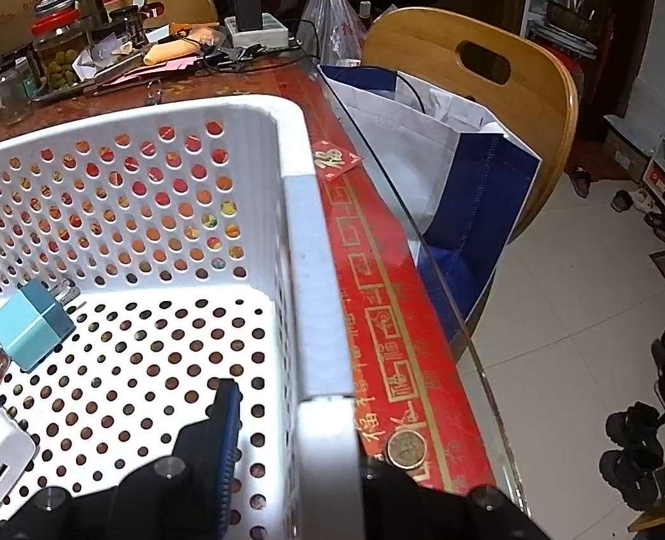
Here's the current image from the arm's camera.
**Question:** Estimate the camera's range to the coin located at (405, 452). [cm] Round it.
**Answer:** 19 centimeters.

**Question:** how far away is the spot at (187, 246) from the camera in this shot
[cm] Round it.
**Answer:** 21 centimeters.

**Question:** distance camera the spot at (396, 106)
[cm] Round it.
**Answer:** 46 centimeters.

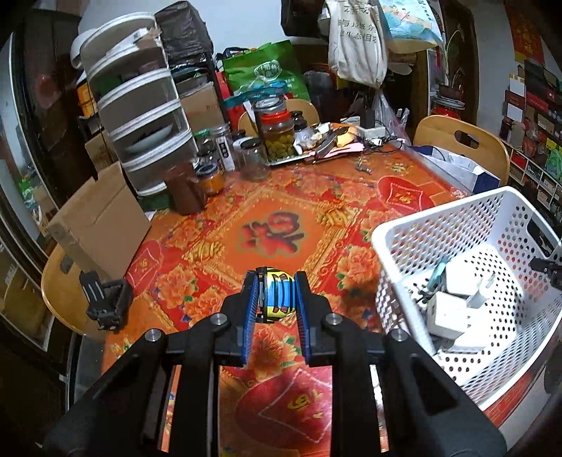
**Question:** Estimate the camera's range to the white perforated basket located at (439, 211). [cm] Round it.
**Answer:** 21 centimeters.

**Question:** how far away is the cardboard box located at (98, 218) from the camera in this shot
[cm] Round it.
**Answer:** 36 centimeters.

**Question:** distance camera the plastic drawer tower located at (140, 116)
[cm] Round it.
**Answer:** 44 centimeters.

